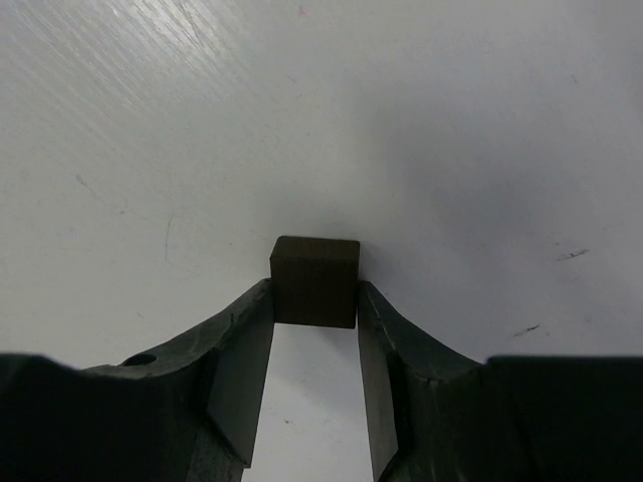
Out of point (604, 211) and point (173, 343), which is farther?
point (604, 211)

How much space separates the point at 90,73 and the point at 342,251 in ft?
0.314

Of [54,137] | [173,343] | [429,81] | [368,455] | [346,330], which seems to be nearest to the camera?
[173,343]

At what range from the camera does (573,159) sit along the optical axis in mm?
117

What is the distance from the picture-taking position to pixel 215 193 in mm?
136

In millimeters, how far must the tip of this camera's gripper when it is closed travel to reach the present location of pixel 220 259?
38

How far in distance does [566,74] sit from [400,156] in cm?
4.9

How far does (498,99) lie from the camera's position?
0.363ft

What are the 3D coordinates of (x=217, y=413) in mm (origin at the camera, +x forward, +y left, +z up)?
(77, 22, -34)

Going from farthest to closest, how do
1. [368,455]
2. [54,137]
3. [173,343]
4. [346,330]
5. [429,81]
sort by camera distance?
[368,455] → [346,330] → [54,137] → [429,81] → [173,343]

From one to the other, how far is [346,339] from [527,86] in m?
0.113

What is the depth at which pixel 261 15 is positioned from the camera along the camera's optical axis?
0.106m

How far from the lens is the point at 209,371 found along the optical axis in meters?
0.073

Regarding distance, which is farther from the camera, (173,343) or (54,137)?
(54,137)

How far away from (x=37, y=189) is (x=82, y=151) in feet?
0.091

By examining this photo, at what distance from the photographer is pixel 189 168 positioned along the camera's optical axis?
0.434ft

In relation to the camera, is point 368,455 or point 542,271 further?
point 368,455

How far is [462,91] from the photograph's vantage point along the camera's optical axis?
0.111 m

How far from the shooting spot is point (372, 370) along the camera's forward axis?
96 mm

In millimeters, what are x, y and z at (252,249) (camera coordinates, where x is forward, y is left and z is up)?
(147, 29, -4)

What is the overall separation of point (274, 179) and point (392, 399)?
87 mm

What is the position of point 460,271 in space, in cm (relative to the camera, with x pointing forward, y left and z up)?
(14.2, -4.7, -1.2)

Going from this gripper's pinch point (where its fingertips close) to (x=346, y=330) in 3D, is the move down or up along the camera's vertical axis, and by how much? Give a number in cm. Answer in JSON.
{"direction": "down", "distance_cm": 2.0}

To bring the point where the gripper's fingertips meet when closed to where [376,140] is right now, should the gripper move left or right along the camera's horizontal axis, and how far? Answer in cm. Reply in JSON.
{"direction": "right", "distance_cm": 2.0}

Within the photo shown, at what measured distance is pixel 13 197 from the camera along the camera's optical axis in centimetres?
14.6

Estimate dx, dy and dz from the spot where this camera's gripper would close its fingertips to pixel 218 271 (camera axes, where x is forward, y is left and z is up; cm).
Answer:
(0.5, 3.8, 0.6)

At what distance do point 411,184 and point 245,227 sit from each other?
0.197ft
